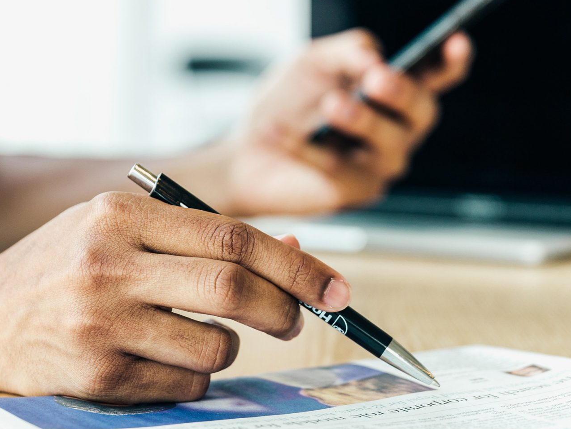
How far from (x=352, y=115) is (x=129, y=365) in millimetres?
585

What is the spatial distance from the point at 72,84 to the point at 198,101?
366mm

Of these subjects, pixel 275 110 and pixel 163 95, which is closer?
pixel 275 110

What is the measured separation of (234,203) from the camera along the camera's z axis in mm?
1088

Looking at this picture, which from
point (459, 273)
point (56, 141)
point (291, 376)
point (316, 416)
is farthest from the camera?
point (56, 141)

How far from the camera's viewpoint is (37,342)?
1.47 ft

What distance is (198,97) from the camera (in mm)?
2718

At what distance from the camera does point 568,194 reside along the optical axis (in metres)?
1.20

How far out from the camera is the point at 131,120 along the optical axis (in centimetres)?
274

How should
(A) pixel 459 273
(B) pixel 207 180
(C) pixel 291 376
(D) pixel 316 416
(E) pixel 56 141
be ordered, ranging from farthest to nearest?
(E) pixel 56 141 > (B) pixel 207 180 > (A) pixel 459 273 > (C) pixel 291 376 > (D) pixel 316 416

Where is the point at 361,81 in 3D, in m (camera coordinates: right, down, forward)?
(0.09, -0.15, 1.05)

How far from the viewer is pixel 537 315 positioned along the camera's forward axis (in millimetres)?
712

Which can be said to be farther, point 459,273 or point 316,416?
point 459,273

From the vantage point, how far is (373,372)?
19.7 inches

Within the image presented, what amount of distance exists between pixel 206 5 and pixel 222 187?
66.2 inches

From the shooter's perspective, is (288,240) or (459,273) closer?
(288,240)

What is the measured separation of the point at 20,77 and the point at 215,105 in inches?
22.1

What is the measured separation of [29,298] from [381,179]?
650mm

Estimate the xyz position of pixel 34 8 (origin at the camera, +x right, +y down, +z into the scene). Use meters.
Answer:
(-0.66, -0.54, 2.43)

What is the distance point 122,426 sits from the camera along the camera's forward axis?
386 millimetres

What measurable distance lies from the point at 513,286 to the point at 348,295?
17.4 inches

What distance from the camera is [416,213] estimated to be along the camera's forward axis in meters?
1.28

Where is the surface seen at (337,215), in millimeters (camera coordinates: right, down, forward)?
(70, 1, 1246)
